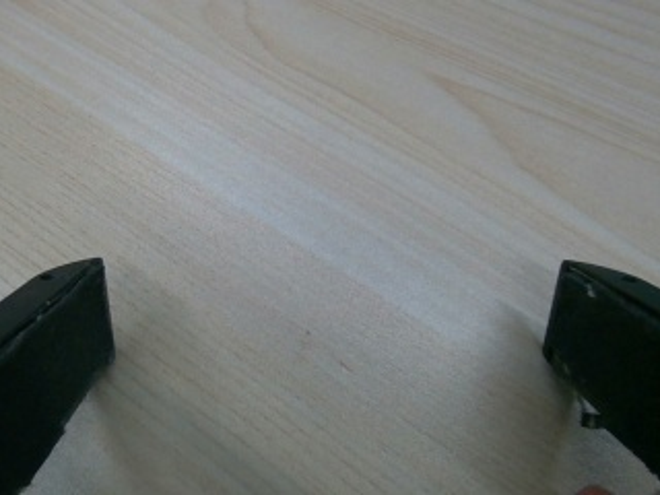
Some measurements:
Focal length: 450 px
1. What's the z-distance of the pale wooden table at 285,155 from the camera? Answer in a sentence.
Looking through the camera, the pale wooden table at 285,155 is about 12.3 centimeters away.
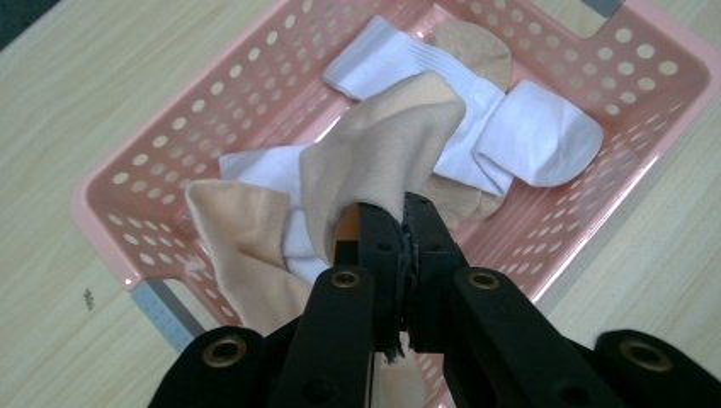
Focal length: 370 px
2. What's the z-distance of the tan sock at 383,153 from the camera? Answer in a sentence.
Looking through the camera, the tan sock at 383,153 is about 12.1 centimeters away.
